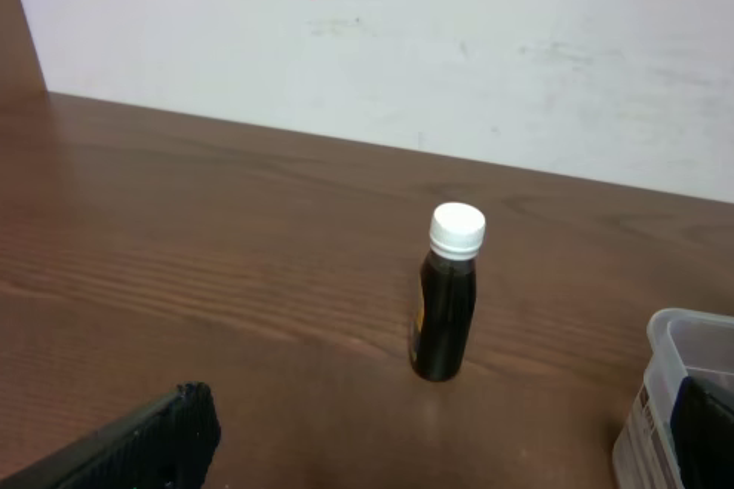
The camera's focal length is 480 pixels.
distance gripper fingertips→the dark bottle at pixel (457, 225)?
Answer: around 16.9 cm
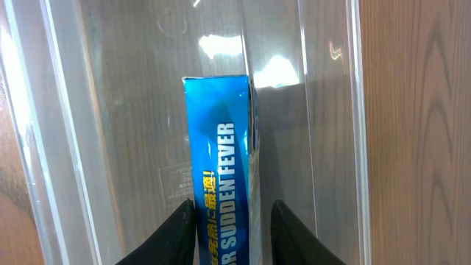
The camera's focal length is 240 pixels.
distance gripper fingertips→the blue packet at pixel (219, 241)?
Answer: around 1.6 cm
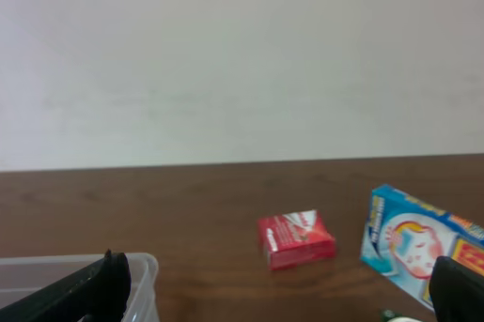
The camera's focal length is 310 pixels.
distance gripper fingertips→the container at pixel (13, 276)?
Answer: around 30.7 cm
